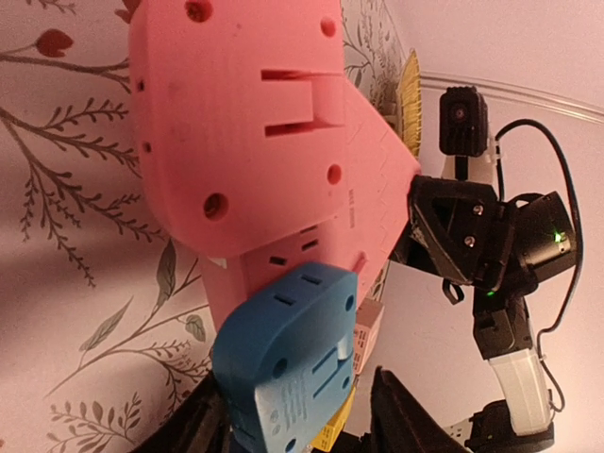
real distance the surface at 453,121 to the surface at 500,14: 28 centimetres
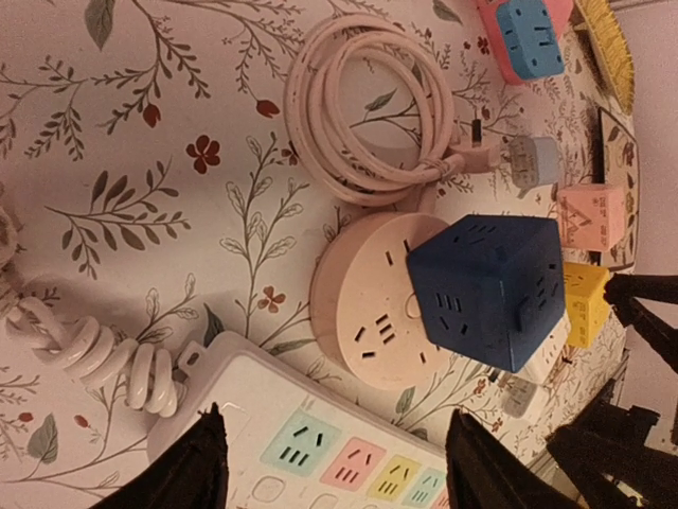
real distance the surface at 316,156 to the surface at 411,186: 6 centimetres
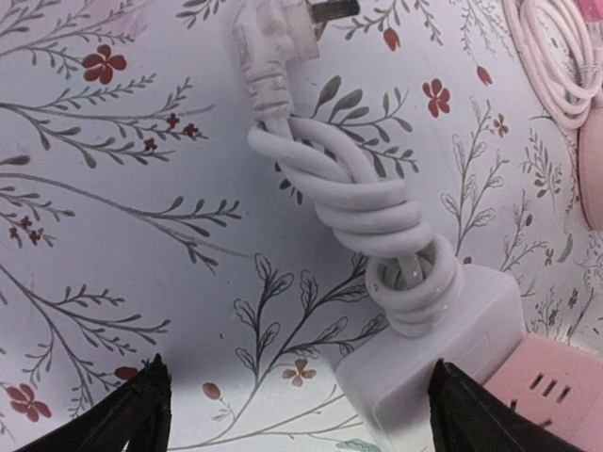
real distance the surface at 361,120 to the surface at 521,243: 12 centimetres
